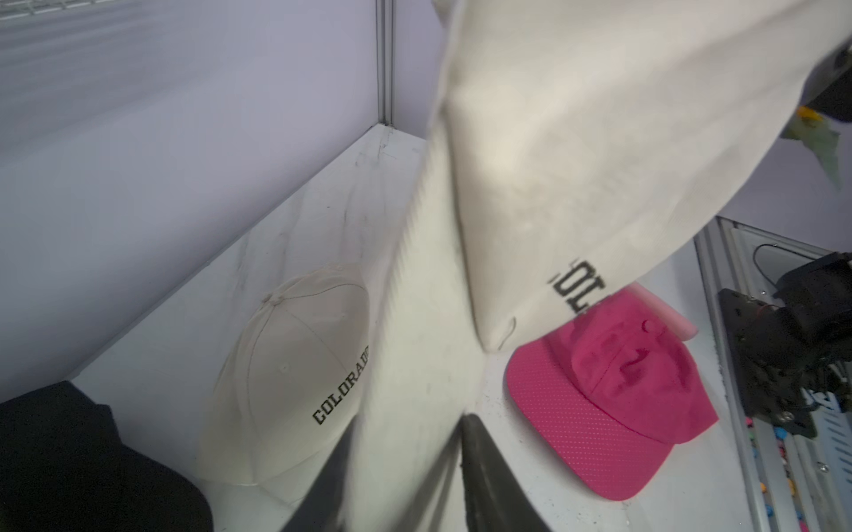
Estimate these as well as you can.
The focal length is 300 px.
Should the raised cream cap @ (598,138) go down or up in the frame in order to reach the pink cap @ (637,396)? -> Down
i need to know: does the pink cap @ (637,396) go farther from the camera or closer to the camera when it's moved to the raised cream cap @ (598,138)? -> Closer
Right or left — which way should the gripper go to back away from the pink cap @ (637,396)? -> Left
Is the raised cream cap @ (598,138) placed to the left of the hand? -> No
